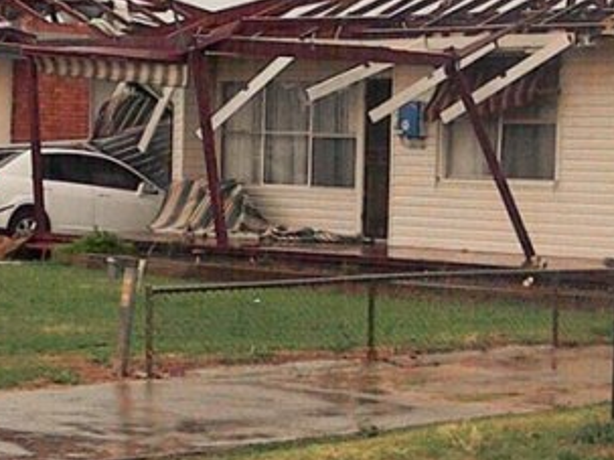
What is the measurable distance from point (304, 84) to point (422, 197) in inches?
119

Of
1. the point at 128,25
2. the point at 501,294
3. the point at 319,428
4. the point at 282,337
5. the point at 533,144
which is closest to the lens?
the point at 319,428

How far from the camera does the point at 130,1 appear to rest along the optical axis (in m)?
33.2

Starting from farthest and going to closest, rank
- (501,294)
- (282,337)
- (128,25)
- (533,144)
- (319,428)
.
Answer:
(128,25), (533,144), (501,294), (282,337), (319,428)

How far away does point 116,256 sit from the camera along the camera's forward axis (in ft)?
84.1

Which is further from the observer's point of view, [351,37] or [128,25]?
[128,25]

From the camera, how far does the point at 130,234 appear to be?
2830cm

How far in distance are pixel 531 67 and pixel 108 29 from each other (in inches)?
397

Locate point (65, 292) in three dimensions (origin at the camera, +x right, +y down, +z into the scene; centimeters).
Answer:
(-268, 70, 2174)

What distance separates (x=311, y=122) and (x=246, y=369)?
41.4 ft

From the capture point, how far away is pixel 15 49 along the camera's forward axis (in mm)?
31234

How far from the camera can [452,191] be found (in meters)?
25.9

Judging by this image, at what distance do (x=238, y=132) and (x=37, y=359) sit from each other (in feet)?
44.8

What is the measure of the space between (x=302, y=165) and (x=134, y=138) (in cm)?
393

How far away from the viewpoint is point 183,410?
13.6 metres

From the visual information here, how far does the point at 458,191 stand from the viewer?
25820mm

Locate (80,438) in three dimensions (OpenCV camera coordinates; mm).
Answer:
(-1421, 1307, 12280)

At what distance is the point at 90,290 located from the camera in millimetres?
22110

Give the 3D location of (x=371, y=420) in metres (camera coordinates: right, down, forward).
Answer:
(0.44, 1.28, 13.21)

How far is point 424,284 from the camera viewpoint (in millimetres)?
19680

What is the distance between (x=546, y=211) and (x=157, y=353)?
9.48m

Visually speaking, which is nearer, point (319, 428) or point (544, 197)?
point (319, 428)

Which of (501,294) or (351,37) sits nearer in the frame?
(501,294)
